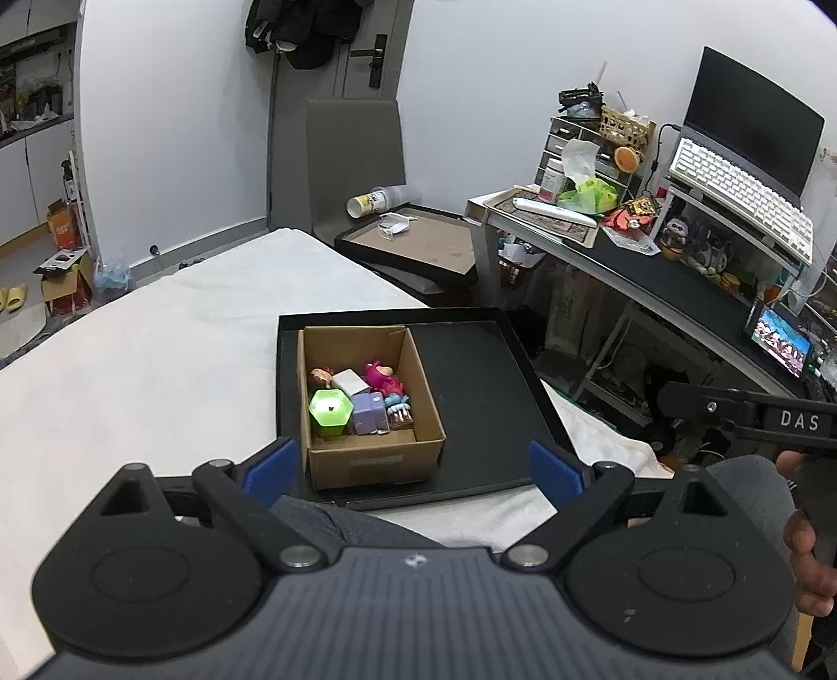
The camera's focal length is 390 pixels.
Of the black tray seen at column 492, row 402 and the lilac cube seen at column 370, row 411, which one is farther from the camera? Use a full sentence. Of the lilac cube seen at column 370, row 411 and the black tray seen at column 492, row 402, the one with the larger depth is the black tray.
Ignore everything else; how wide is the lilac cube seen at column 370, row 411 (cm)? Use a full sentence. The lilac cube seen at column 370, row 411 is roughly 4 cm across.
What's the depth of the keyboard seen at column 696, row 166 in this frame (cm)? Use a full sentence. The estimated depth of the keyboard seen at column 696, row 166 from the camera is 56 cm.
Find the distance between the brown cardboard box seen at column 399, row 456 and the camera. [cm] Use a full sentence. The estimated depth of the brown cardboard box seen at column 399, row 456 from the camera is 43 cm.
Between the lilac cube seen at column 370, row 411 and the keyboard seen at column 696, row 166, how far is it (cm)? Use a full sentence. The straight-line distance between the keyboard seen at column 696, row 166 and the lilac cube seen at column 370, row 411 is 77 cm.
